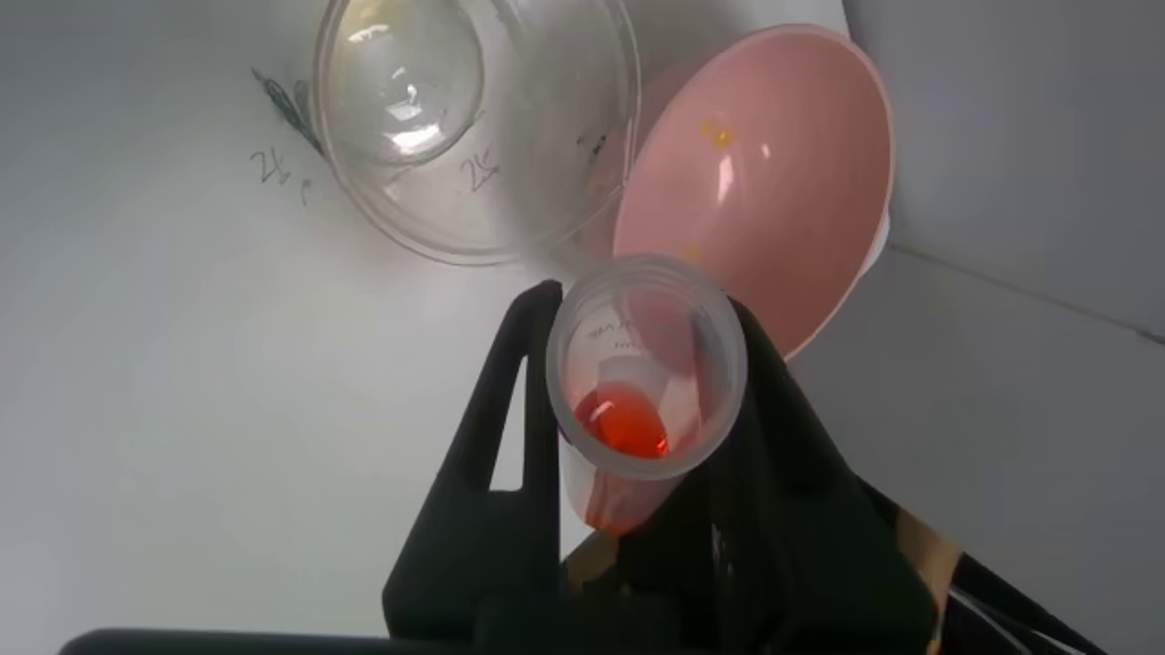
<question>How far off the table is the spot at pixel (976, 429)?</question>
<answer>Measured up from the table, the spot at pixel (976, 429) is at 9.0 cm.</answer>
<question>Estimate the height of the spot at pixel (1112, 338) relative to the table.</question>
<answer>Relative to the table, the height of the spot at pixel (1112, 338) is 13.3 cm.</answer>
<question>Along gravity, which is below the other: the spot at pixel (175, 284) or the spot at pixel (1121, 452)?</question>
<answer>The one that's lower is the spot at pixel (175, 284).</answer>
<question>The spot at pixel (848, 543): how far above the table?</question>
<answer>The spot at pixel (848, 543) is 21.4 cm above the table.</answer>
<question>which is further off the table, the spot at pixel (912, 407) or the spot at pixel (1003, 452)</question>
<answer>Of the spot at pixel (912, 407) and the spot at pixel (1003, 452), the spot at pixel (1003, 452) is higher.</answer>
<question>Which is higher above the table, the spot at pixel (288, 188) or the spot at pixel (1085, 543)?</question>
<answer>The one that's higher is the spot at pixel (1085, 543).</answer>
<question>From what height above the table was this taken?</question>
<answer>The camera is 24.3 cm above the table.</answer>
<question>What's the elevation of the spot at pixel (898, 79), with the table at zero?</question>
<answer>Measured up from the table, the spot at pixel (898, 79) is at 2.3 cm.</answer>
